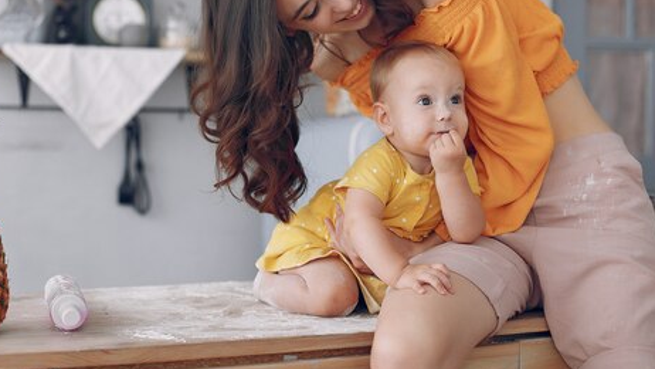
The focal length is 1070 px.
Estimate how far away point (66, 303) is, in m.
1.650
